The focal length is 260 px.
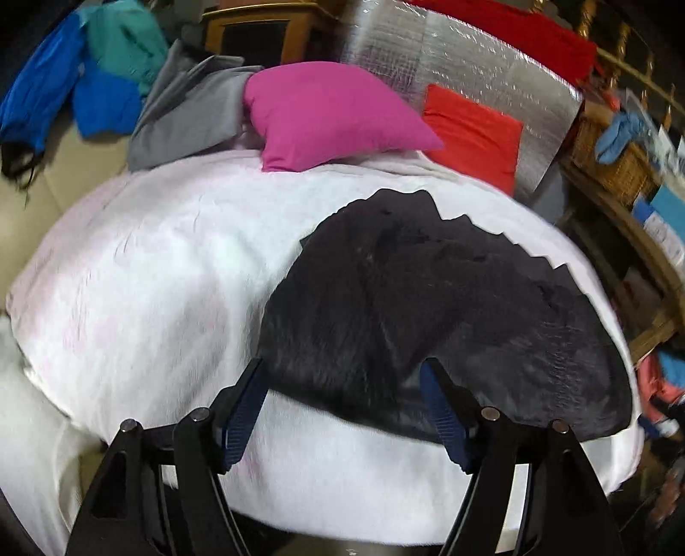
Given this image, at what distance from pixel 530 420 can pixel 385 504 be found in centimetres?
12.5

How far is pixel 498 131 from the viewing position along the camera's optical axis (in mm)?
676

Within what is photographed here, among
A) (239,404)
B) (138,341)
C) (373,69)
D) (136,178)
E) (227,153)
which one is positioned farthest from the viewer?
(373,69)

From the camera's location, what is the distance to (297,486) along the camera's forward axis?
153mm

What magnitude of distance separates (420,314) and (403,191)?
0.34 m

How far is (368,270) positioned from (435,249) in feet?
0.26

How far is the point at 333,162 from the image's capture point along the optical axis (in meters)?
0.48

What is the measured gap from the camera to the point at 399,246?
24.4 cm

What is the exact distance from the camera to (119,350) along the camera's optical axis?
0.17 m

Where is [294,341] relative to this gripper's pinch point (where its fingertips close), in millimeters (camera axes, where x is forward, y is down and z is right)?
(20, -7, -28)

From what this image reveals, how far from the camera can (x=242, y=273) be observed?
248 millimetres

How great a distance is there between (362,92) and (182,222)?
1.431 ft

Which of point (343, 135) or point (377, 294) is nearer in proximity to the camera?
point (377, 294)

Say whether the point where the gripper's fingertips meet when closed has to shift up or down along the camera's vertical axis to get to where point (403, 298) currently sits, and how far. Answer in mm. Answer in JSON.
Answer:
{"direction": "up", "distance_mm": 31}

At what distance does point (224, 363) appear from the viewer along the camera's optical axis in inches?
7.63

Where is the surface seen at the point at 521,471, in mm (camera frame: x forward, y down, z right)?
(171, 177, 178)

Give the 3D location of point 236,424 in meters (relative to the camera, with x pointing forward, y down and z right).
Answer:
(0.074, 0.043, -0.035)

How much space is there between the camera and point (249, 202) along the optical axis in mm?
331

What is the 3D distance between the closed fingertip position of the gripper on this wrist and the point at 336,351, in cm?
2.1

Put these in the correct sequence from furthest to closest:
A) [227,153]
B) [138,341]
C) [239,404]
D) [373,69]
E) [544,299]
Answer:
[373,69] > [227,153] > [544,299] > [138,341] > [239,404]

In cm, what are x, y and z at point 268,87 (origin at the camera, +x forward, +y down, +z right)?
(40.1, -42.4, -15.3)

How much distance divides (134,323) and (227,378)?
0.375 ft

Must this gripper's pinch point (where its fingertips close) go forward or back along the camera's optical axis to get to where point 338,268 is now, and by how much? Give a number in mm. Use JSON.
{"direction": "forward", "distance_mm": 81}

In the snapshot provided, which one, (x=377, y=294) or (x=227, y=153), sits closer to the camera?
(x=377, y=294)

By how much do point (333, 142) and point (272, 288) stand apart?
0.32 m

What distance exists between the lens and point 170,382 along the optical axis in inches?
6.83

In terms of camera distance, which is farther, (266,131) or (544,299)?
(266,131)
